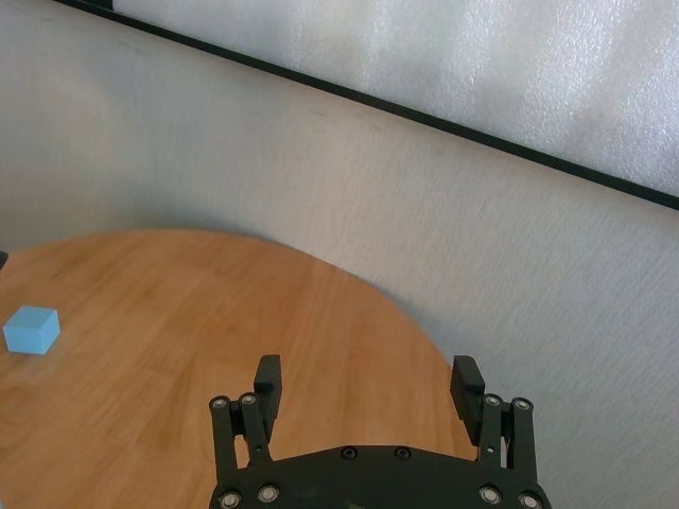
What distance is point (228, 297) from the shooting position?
511 millimetres

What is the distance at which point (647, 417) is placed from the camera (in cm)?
52.2

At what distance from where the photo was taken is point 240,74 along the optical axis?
0.556 meters

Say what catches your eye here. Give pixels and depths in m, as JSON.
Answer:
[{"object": "loose blue block", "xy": [32, 330], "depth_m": 0.368}]

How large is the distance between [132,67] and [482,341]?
2.132ft

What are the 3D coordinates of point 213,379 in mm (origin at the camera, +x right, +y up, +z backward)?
(-122, -119, -405)

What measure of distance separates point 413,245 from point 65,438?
0.421 m

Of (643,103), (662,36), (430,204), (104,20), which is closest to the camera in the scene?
(662,36)

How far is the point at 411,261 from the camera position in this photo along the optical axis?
1.865ft

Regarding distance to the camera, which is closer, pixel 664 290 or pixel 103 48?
pixel 664 290

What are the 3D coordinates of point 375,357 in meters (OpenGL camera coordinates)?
(0.041, -0.115, -0.479)

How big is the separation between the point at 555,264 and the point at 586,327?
3.57 inches

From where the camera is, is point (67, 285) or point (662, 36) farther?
point (67, 285)

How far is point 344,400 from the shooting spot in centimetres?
41.8

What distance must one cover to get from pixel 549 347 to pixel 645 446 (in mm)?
183

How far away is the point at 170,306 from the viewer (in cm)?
47.4

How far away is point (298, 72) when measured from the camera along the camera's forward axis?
49.5 cm

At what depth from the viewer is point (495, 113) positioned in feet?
1.421
